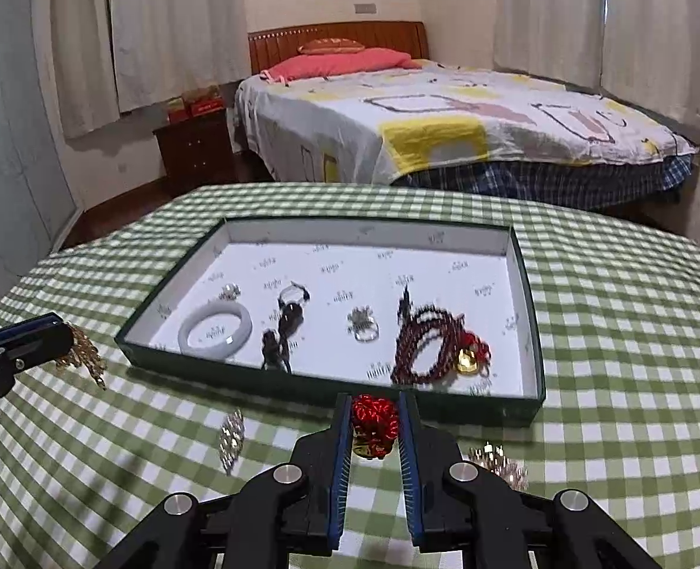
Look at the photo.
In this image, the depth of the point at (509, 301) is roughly 11.5in.
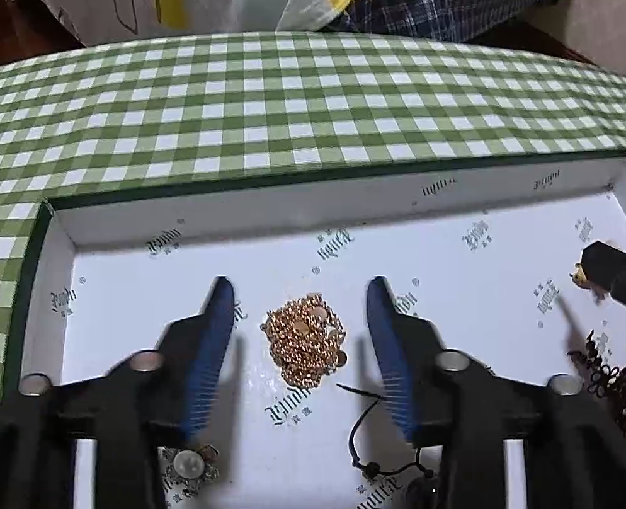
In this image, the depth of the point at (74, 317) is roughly 5.7in.
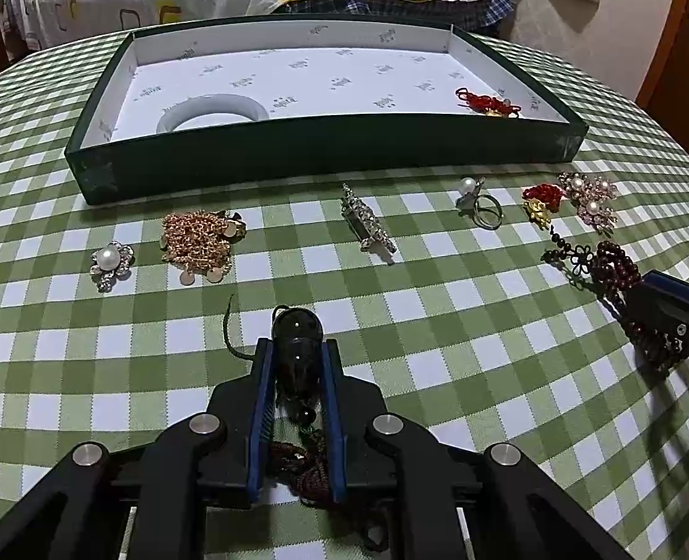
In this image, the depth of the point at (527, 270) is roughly 6.8in.
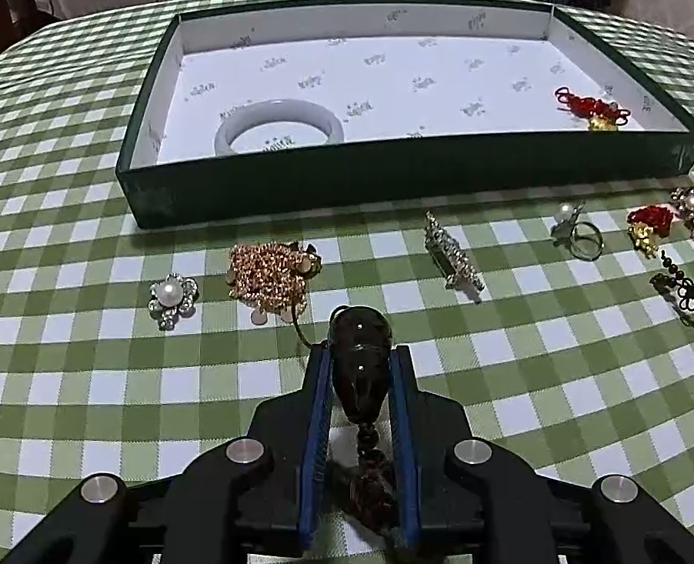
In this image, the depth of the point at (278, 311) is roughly 7.1in.
